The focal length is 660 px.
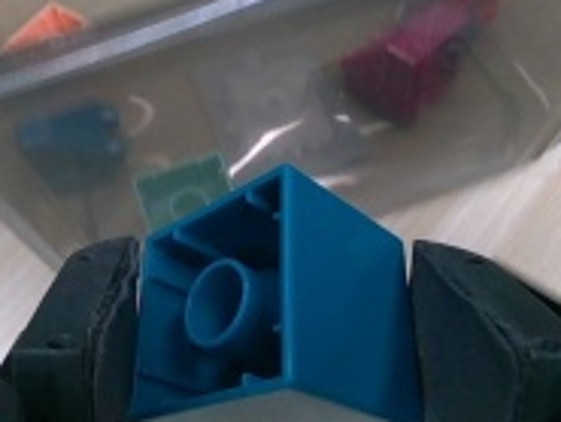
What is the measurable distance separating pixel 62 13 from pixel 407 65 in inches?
6.39

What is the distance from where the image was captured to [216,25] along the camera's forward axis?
0.117m

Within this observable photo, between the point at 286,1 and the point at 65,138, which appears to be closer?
the point at 286,1

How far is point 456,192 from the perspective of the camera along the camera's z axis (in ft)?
0.819

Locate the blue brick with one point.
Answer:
(274,308)

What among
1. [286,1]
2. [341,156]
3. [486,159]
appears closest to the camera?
[286,1]

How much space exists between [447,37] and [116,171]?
0.085 metres

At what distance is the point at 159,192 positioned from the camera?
178 millimetres

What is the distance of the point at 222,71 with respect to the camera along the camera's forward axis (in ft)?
0.464

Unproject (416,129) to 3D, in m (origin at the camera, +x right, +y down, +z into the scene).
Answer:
(0.039, -0.023, 0.197)

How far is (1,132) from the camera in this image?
13.0 centimetres

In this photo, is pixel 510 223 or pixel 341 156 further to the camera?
pixel 510 223

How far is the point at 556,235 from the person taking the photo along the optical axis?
239mm

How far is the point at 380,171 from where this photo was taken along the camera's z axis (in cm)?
21.5

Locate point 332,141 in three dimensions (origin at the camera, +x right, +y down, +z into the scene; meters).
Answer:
(0.014, -0.019, 0.185)

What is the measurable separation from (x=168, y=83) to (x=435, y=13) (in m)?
0.061

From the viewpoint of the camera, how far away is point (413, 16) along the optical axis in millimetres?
149

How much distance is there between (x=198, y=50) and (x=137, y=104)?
0.028 meters
